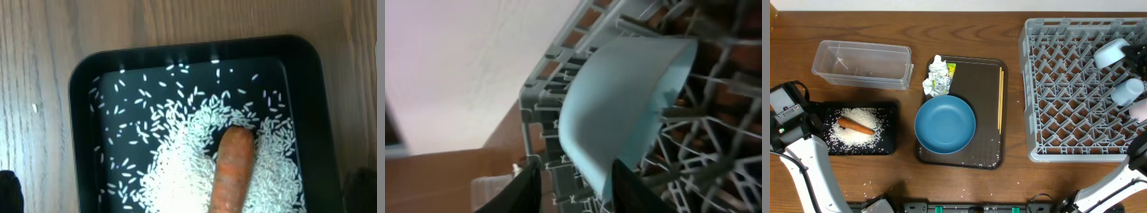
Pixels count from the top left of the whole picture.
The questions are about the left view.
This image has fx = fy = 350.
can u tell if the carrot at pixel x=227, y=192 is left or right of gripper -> Right.
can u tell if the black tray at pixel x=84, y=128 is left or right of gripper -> Left.
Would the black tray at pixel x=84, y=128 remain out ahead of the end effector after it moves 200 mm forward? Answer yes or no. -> No.
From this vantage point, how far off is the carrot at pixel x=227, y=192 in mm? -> 256 mm.
